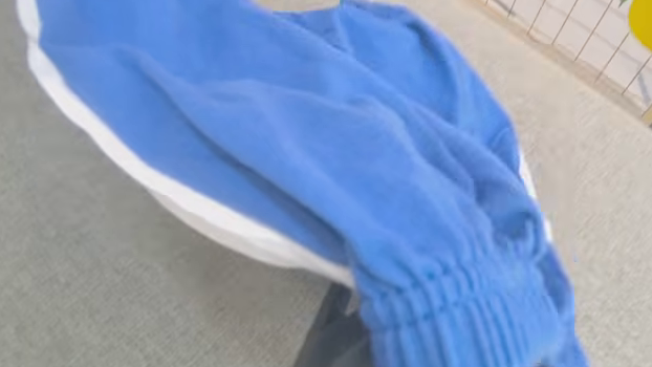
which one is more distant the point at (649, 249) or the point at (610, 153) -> point at (610, 153)
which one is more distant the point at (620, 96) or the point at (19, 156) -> point at (620, 96)
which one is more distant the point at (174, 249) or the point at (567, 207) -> point at (567, 207)
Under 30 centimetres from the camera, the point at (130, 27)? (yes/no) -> yes
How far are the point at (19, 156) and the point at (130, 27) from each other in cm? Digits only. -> 17.0
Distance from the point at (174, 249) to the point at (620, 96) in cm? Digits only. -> 83.4
